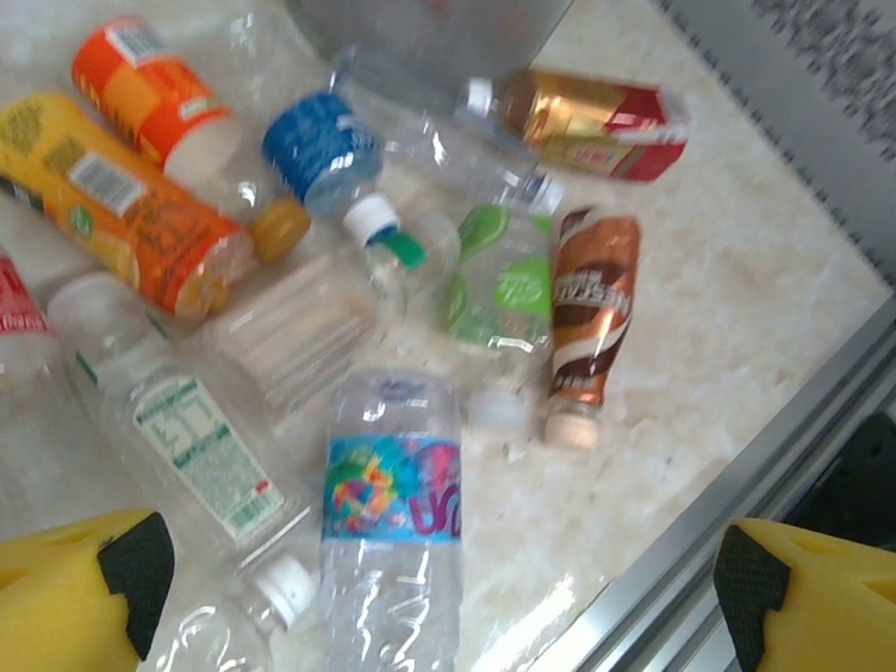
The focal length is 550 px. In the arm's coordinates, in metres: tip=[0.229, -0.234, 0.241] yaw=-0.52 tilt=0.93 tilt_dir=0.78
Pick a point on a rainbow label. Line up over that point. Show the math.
Rainbow label: at (392, 490)
Where the gripper would land: (303, 572)
Gap right in the picture ≈ 0.032 m
Gap up in the picture ≈ 0.035 m
Picture right, in the arm's axes = (cos(yaw), sin(yaw)) = (cos(-0.52), sin(-0.52)) = (0.868, -0.497)
Picture up, in the arm's axes = (-sin(yaw), cos(yaw)) = (0.497, 0.868)
Move = gap right × picture right + gap up × picture up = 0.032 × (0.868, -0.497) + 0.035 × (0.497, 0.868) = (0.045, 0.014) m
Goal = tip + move = (0.229, -0.234) + (0.045, 0.014) = (0.274, -0.220) m
Distance to move = √(0.045² + 0.014²) = 0.047 m
Lined up before moving (within 0.02 m)? 0.047 ≥ 0.02, so no
